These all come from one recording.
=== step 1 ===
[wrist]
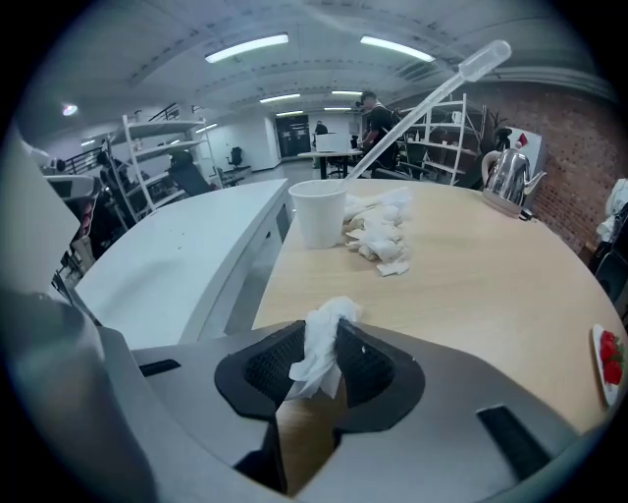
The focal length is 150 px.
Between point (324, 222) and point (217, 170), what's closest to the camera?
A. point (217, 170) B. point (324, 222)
B
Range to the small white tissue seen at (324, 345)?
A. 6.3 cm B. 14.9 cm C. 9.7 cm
C
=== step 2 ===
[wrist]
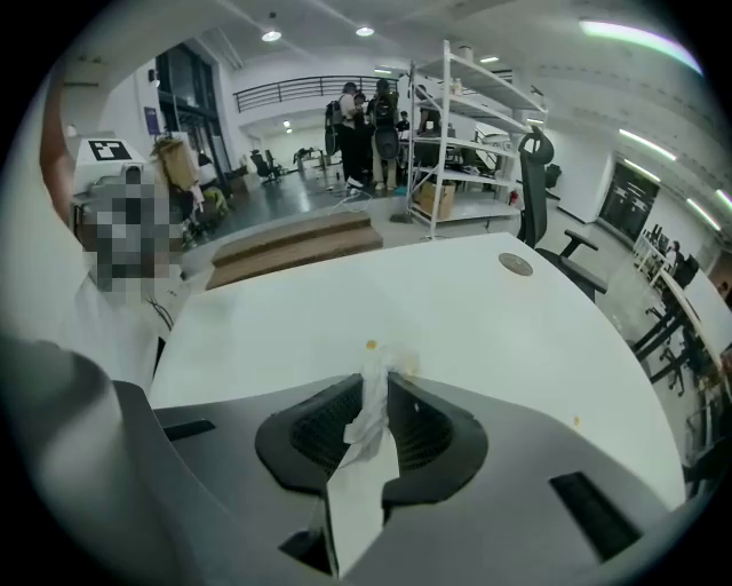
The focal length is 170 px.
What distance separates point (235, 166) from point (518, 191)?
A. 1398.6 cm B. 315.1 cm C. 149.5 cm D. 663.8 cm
D
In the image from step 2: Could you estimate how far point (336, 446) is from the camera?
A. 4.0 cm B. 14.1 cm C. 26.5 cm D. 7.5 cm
D
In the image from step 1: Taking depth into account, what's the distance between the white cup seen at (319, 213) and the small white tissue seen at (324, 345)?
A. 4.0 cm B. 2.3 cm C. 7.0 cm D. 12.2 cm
D
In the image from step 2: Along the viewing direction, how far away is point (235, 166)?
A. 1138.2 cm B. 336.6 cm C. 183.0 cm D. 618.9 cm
B
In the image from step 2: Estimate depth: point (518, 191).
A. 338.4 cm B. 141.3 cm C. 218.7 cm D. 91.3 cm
C
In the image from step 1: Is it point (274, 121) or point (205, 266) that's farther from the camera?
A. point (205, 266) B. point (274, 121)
B
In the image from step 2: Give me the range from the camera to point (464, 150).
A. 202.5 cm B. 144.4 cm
A
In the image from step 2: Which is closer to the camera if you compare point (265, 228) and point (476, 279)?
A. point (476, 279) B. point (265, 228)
A
